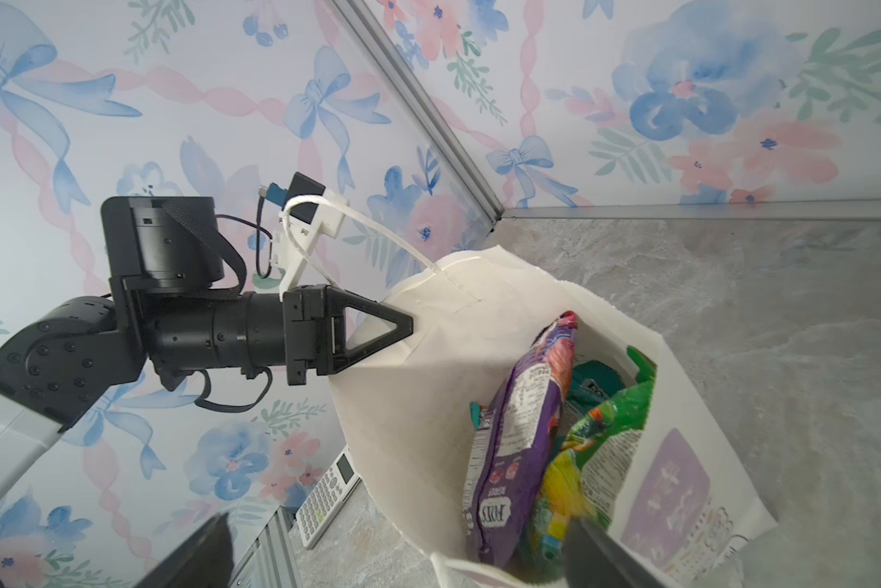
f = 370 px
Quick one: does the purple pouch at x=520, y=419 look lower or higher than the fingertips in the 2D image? In the 2D image, the purple pouch at x=520, y=419 appears higher than the fingertips.
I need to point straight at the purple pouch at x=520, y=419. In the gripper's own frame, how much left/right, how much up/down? Shift 80mm right and 81mm down.
